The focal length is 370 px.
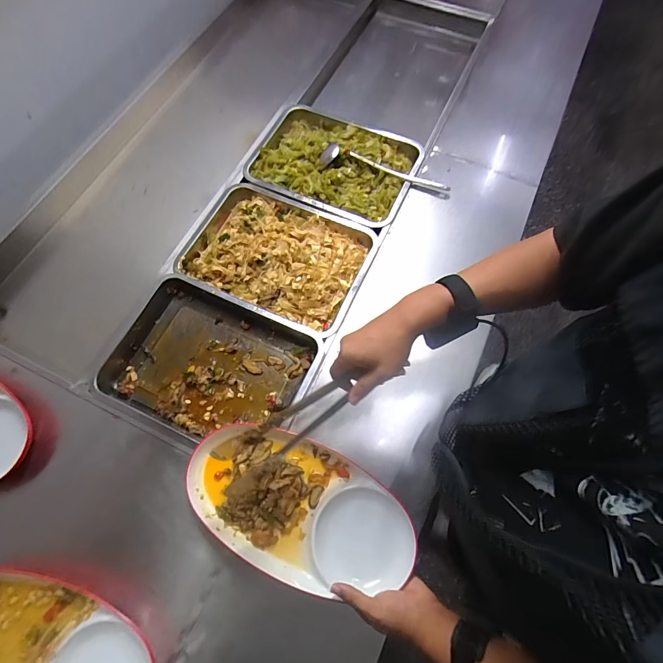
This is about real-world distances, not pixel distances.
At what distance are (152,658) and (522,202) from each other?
3.409 feet

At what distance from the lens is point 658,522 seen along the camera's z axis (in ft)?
0.76

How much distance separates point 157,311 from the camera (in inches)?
28.72

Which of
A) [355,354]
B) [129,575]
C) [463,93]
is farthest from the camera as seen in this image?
[463,93]

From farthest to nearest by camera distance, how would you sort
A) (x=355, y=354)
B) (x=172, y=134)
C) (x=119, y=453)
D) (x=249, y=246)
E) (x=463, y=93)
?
1. (x=463, y=93)
2. (x=172, y=134)
3. (x=249, y=246)
4. (x=119, y=453)
5. (x=355, y=354)

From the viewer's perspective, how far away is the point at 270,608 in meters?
0.53

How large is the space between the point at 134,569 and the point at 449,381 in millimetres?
584

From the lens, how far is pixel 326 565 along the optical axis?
50.7 centimetres

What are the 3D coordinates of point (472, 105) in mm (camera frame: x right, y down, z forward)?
(415, -663, 1093)

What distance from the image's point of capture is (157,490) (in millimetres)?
587

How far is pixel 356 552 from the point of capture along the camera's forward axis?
51.5 centimetres

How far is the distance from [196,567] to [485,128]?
1358mm

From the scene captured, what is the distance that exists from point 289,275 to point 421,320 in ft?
1.13

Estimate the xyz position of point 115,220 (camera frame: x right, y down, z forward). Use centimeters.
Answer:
(-53.5, -27.4, 92.1)

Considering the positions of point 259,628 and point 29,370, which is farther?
point 29,370

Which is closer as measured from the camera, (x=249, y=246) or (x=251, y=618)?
(x=251, y=618)

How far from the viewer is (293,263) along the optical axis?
72.0 centimetres

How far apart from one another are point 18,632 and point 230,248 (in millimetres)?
661

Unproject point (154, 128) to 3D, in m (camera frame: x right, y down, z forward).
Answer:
(-0.404, -0.464, 0.851)

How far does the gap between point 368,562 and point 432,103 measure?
1.14 metres

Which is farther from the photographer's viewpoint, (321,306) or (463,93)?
(463,93)

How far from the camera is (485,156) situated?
1265 mm

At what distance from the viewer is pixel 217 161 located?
0.93 m
